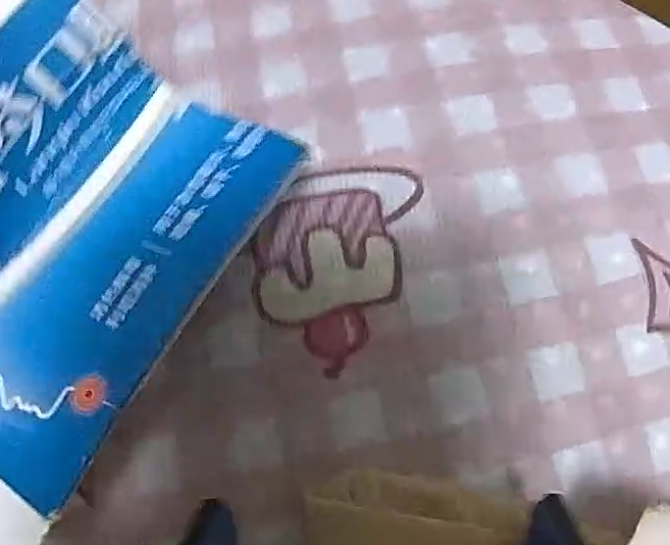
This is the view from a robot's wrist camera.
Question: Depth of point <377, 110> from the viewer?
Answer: 0.163 meters.

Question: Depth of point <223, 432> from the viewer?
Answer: 0.135 meters.

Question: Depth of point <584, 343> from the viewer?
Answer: 0.136 meters.

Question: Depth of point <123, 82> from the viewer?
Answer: 0.133 meters.

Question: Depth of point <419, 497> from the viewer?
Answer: 0.116 meters.

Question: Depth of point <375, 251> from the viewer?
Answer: 0.148 meters.

